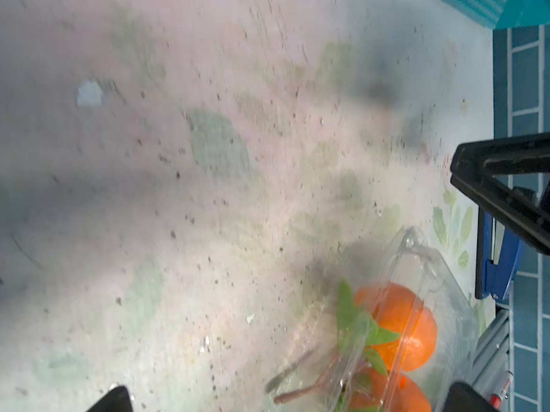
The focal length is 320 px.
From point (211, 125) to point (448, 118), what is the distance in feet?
1.048

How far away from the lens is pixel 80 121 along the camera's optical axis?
139 mm

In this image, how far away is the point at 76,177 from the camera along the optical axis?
0.456 feet

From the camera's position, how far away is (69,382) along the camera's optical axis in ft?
0.457

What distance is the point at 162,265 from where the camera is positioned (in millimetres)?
163

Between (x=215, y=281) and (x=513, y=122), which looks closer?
(x=215, y=281)

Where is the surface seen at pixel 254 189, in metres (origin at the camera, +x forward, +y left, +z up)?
(0.197, 0.012, 0.009)

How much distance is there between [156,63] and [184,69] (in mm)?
14

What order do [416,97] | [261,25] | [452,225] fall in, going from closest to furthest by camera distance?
1. [261,25]
2. [416,97]
3. [452,225]

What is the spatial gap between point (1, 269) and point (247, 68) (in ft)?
0.481

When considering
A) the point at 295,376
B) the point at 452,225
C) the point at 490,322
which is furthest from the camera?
the point at 490,322

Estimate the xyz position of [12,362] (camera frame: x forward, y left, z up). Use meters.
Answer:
(0.127, 0.100, -0.056)

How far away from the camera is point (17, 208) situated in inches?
5.02

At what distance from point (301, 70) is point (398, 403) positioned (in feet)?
0.718

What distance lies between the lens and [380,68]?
281 millimetres

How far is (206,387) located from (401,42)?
315mm

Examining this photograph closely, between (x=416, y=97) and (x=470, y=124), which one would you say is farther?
(x=470, y=124)

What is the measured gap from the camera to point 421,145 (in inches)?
13.10

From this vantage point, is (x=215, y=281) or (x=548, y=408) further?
(x=548, y=408)

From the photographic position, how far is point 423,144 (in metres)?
0.337

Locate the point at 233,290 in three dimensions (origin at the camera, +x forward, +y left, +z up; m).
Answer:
(0.189, 0.024, -0.047)

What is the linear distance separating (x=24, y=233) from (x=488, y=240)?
51.9 centimetres

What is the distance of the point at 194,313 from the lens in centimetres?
17.4
